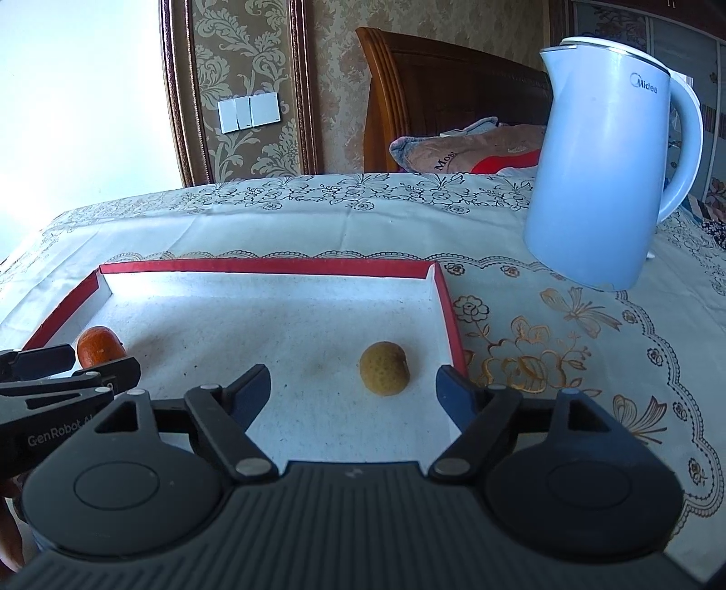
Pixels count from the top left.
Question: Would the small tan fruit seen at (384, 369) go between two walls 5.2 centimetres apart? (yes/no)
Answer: yes

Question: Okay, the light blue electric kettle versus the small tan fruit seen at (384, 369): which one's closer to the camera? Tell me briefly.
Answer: the small tan fruit

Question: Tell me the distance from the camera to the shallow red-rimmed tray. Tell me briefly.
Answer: 24.6 centimetres from the camera.

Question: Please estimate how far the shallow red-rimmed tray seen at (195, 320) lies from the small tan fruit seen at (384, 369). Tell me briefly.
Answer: Straight line: 15.8 centimetres.

